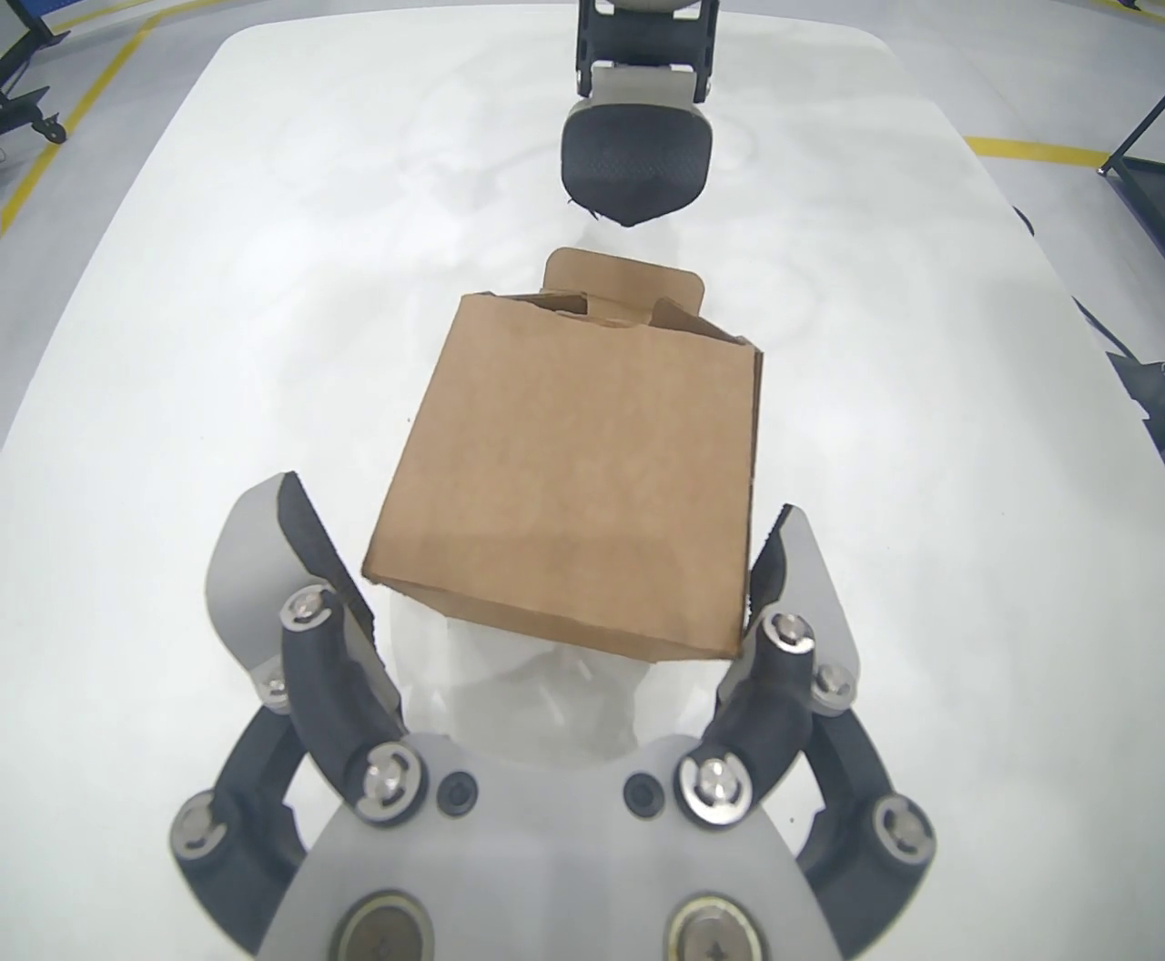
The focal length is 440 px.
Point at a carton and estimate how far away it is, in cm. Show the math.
Position in the image: (572, 473)
Endpoints: (418, 411), (753, 486)
Size in the image = sqrt((753 - 418)^2 + (486 - 411)^2) = 343 px
Physical size: about 8.4 cm
Depth = focal length * physical size / size in the image = 440 * 8.4 / 343 = 10.8 cm
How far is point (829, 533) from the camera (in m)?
0.180
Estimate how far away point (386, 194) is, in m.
0.256
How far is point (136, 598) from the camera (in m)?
0.165
